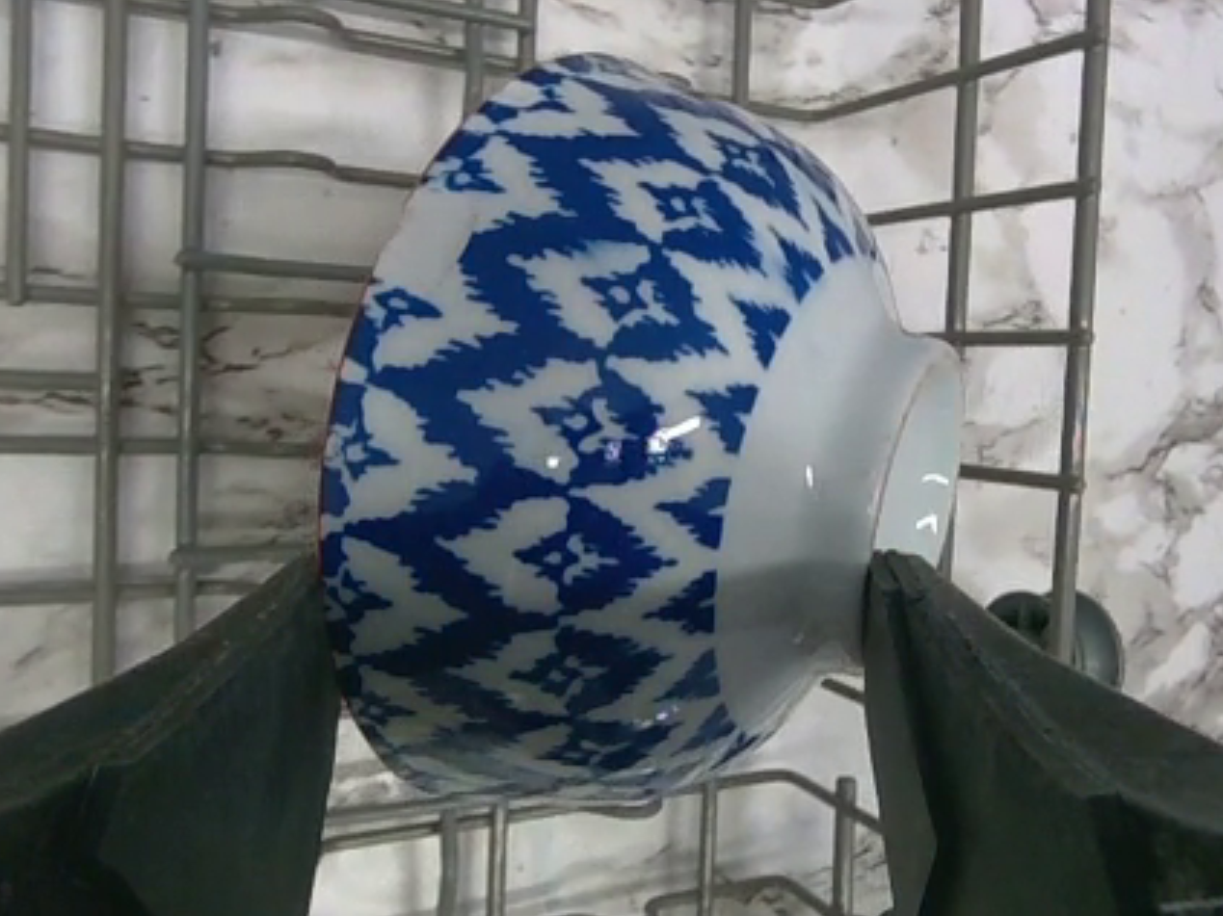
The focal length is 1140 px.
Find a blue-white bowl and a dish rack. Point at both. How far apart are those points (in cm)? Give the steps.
Blue-white bowl: pixel (643, 417), depth ~ 12.5 cm
Dish rack: pixel (469, 36), depth ~ 25.2 cm
Gap in the image plane ~ 9.6 cm
Depth gap = 25.2 - 12.5 = 12.7 cm
Distance = sqrt(gap in the image plane**2 + depth gap**2) = sqrt(9.6**2 + 12.7**2) = 15.9 cm
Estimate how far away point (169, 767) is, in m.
0.093
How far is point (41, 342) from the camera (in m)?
0.217
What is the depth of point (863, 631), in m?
0.150
